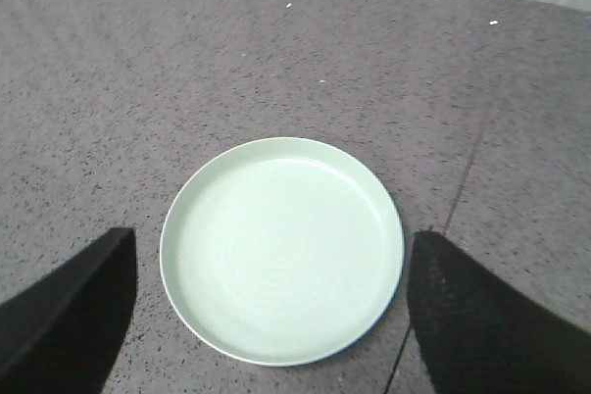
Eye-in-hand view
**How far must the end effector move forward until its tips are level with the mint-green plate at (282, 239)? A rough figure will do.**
I'd say 23 cm.

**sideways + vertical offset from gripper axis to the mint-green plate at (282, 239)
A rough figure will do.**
Shift 1 cm right and 14 cm down.

